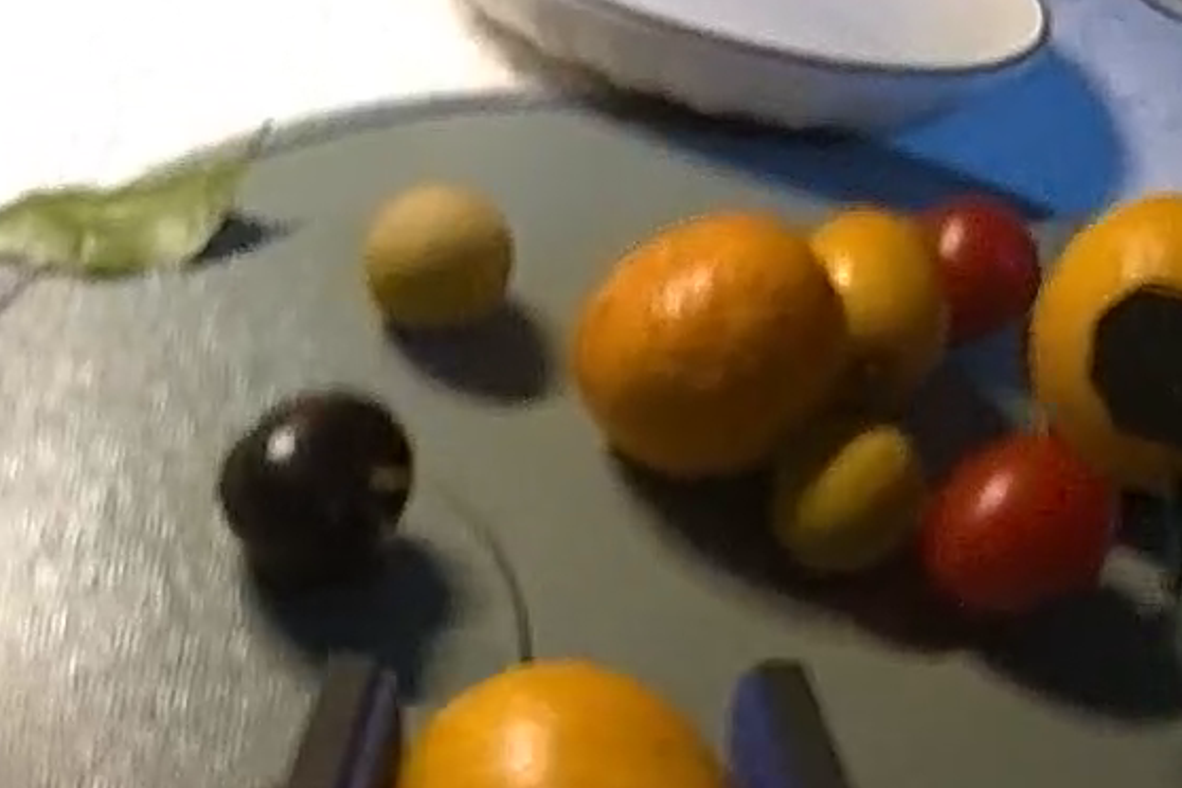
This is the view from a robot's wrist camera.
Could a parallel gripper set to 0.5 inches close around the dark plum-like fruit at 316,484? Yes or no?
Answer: No.
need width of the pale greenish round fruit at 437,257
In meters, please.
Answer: Looks like 0.026 meters.
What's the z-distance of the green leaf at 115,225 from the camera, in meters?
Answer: Roughly 0.232 meters from the viewpoint.
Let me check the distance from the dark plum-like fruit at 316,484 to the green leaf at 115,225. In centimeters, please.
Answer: About 8.9 centimeters.
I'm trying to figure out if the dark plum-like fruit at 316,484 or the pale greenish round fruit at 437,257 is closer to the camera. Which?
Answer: The dark plum-like fruit is closer.
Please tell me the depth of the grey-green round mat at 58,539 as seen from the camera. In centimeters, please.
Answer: Maybe 18.1 centimeters.
